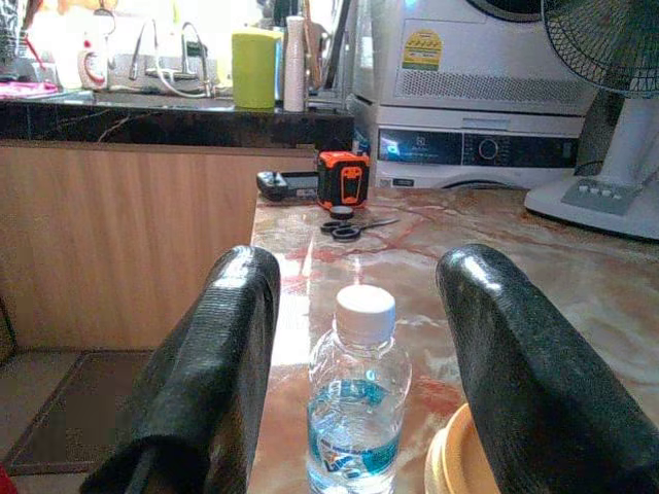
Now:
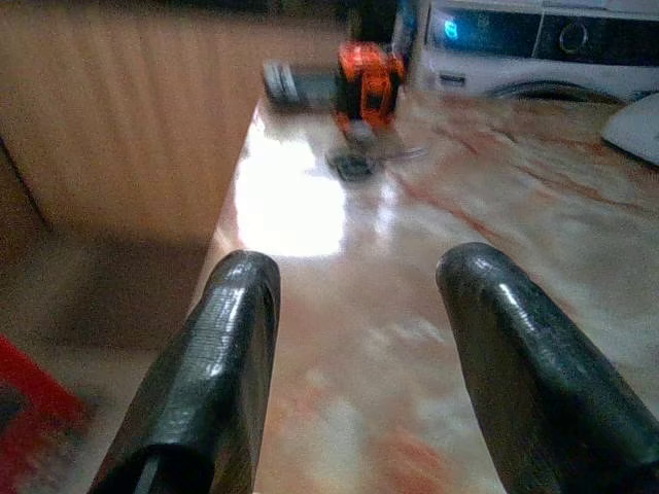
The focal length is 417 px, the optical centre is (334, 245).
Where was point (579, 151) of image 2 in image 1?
[510, 217]
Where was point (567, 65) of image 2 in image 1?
[489, 166]
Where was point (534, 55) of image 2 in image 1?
[462, 162]
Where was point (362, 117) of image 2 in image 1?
[343, 203]
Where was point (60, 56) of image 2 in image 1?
[65, 185]
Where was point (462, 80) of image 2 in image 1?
[411, 181]
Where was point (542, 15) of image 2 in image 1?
[462, 134]
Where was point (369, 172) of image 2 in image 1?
[355, 234]
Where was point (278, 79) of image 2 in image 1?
[272, 180]
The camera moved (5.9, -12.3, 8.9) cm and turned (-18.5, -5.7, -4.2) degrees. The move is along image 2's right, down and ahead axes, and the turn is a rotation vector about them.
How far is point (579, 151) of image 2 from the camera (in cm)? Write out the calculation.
Match in image 1: (510, 217)
Lens distortion: small
With the camera's turn undone = (510, 217) rotated by (18.5, 5.7, 4.2) degrees = (584, 85)
Parallax in y = 85 - 151 = -66 px
Pixels from centre = 85 - 245 = -160 px
Depth = (focal length × move down - pixels from centre × move ahead) / parallax = (417 × (-12.3) - (-160) × 8.9) / (-66) = (-5129.1 - (-1424)) / (-66) = -3705.1 / (-66) = 56.1 cm
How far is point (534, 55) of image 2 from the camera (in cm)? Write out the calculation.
Match in image 1: (462, 162)
Lens distortion: small
With the camera's turn undone = (462, 162) rotated by (18.5, 5.7, 4.2) degrees = (542, 13)
Parallax in y = 13 - 55 = -42 px
Pixels from centre = 13 - 245 = -232 px
Depth = (focal length × move down - pixels from centre × move ahead) / parallax = (417 × (-12.3) - (-232) × 8.9) / (-42) = (-5129.1 - (-2064.8)) / (-42) = -3064.3 / (-42) = 73.0 cm
